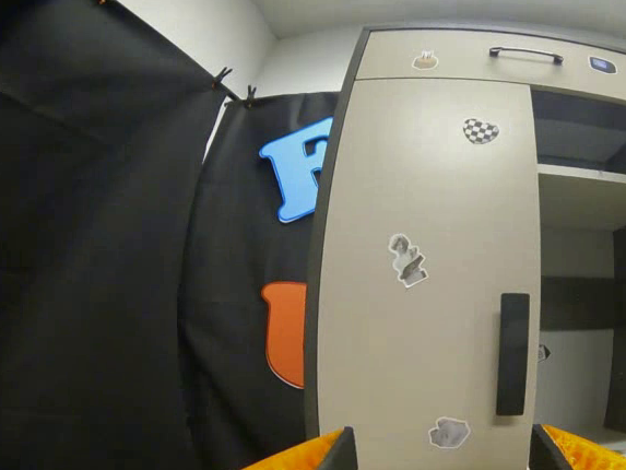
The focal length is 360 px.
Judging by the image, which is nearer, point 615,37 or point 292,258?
point 292,258

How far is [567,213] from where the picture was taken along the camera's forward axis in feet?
1.384

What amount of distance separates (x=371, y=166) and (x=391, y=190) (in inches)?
1.61

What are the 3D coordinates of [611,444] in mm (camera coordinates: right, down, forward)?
(394, 345, 273)

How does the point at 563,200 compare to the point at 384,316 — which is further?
the point at 563,200

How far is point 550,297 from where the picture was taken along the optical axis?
486 millimetres

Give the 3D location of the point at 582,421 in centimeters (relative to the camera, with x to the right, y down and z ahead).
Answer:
(45.4, 38.5, 39.9)

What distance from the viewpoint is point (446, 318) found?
30.5 cm

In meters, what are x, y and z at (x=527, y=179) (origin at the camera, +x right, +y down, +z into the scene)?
(0.216, -0.073, 0.311)

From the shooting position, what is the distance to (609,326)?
1.399ft

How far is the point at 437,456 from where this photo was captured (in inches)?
10.64

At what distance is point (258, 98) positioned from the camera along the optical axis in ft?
3.347

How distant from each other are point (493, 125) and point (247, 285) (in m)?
0.639

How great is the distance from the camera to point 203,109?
913 millimetres

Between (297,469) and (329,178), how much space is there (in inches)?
12.98

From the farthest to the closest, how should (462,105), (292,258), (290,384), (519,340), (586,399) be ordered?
(292,258) → (290,384) → (586,399) → (462,105) → (519,340)

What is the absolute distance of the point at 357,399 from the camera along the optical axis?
1.033ft

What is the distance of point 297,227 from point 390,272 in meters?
0.502

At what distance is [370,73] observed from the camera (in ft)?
1.396

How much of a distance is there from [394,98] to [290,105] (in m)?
0.646

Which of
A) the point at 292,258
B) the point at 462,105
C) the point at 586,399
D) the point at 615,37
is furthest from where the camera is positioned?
the point at 615,37

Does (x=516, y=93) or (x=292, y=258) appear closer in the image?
(x=516, y=93)

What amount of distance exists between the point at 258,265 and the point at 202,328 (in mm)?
221
